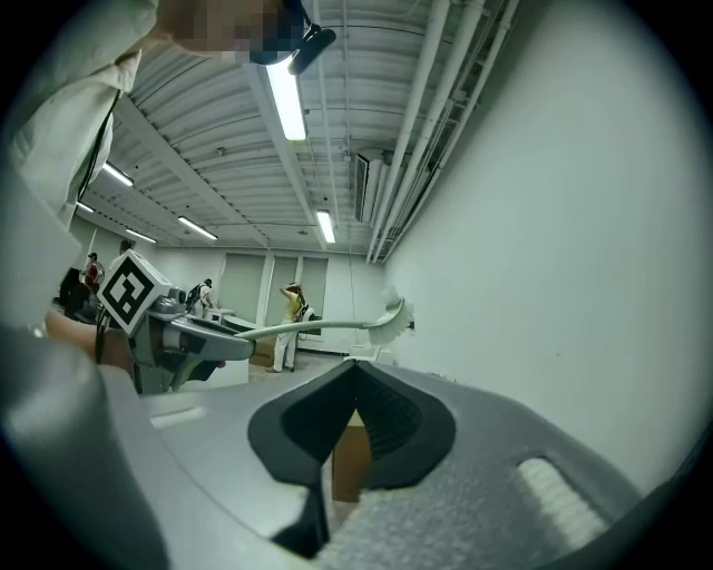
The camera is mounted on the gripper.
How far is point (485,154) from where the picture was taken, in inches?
About 30.5 in

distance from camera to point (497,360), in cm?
About 67.4 cm

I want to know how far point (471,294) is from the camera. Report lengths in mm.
About 970 mm

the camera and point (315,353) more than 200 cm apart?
Yep

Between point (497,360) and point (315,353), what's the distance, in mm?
About 3706 mm

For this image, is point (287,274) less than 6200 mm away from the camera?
Yep

